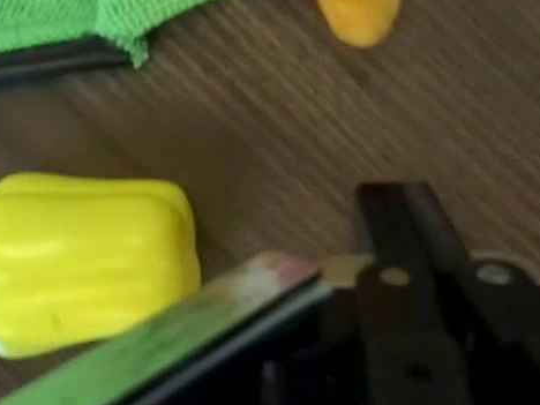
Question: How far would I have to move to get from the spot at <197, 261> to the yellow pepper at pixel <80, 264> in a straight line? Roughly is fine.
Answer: 36 mm.

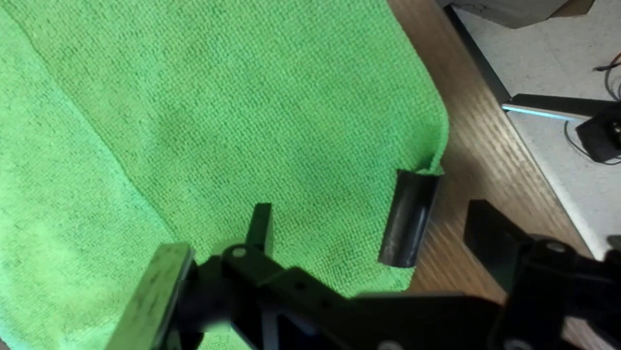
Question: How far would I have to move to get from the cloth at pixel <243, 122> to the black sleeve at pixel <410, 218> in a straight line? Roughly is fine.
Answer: 91 mm.

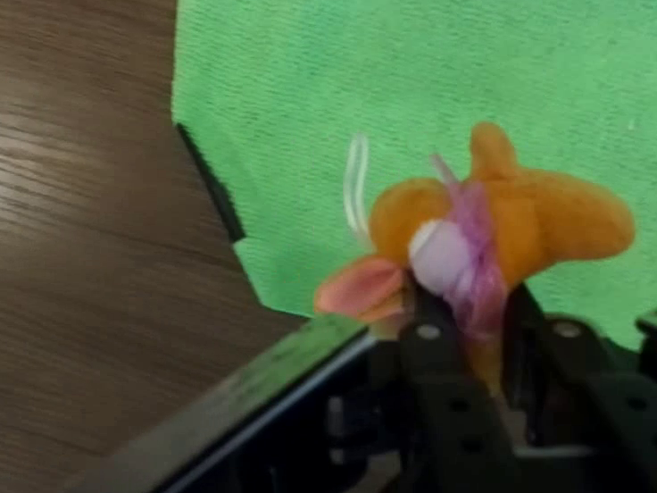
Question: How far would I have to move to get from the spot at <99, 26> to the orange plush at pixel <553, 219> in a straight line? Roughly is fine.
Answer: 204 mm.

